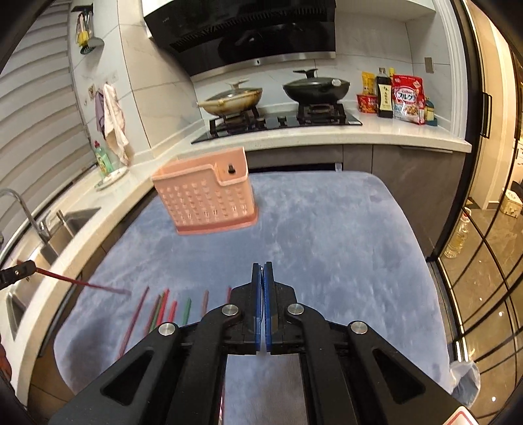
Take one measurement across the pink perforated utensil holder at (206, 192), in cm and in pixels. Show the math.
Actual size: about 15.9 cm
Edges: (196, 157), (212, 232)
Size in the image = sqrt((212 - 196)^2 + (232 - 157)^2) = 77 px
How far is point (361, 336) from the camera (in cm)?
5.9
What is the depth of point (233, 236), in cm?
39.6
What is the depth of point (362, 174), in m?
0.51
